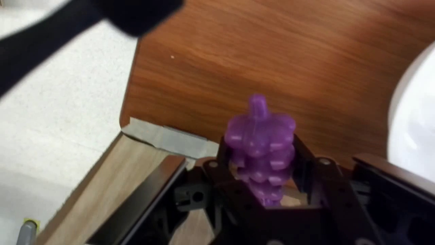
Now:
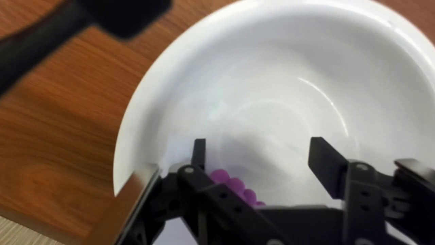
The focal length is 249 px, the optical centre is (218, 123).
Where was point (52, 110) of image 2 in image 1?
[274, 98]
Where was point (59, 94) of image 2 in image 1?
[281, 84]
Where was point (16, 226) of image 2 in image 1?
hidden
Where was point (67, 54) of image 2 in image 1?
[288, 51]
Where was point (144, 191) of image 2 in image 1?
on the gripper
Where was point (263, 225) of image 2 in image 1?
on the gripper
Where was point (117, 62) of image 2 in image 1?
[328, 50]
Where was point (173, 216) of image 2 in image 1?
on the gripper
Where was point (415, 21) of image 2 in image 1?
out of view
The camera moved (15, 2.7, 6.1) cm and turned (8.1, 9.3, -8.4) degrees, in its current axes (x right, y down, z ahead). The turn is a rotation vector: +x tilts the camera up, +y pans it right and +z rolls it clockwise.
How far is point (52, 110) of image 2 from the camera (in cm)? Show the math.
In image 1: (274, 98)
Lens distortion: small
Corrected for the turn = (274, 98) rotated by (-8.1, -9.3, 8.4) degrees = (233, 139)
Shift in x = 233 - 52 = 181 px
Pixels from centre = 233 - 218 = 15 px
Depth = (focal length × move right - pixels from centre × move ahead) / shift = (249 × 15 - 15 × 6.1) / 181 = (3735 - 91.5) / 181 = 3643.5 / 181 = 20.1 cm
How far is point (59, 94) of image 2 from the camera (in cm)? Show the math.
In image 1: (281, 84)
Lens distortion: small
Corrected for the turn = (281, 84) rotated by (-8.1, -9.3, 8.4) degrees = (241, 126)
Shift in x = 241 - 59 = 182 px
Pixels from centre = 241 - 218 = 23 px
Depth = (focal length × move right - pixels from centre × move ahead) / shift = (249 × 15 - 23 × 6.1) / 182 = (3735 - 140.3) / 182 = 3594.7 / 182 = 19.8 cm
